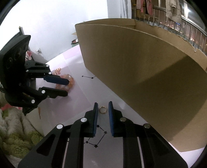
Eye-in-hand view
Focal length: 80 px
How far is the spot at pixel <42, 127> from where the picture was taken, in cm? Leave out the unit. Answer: 12.3
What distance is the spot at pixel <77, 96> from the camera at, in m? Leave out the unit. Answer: 0.167
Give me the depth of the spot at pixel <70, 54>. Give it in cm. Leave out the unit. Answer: 29.8
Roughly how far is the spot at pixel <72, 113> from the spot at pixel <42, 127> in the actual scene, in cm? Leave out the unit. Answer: 9.0
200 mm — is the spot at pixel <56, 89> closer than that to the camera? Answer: Yes
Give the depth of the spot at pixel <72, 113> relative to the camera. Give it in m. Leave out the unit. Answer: 0.143
